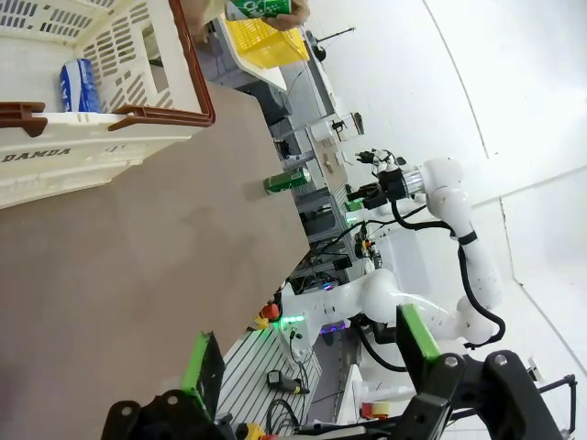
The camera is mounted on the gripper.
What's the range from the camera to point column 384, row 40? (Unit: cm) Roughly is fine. Around 393 centimetres
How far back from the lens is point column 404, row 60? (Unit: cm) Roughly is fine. Around 396 centimetres
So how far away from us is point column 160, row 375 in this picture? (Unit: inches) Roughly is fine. Around 17 inches
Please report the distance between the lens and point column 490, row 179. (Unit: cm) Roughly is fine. Around 408 centimetres
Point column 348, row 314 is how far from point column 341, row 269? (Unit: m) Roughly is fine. Around 2.13 metres
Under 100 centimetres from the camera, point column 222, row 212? Yes
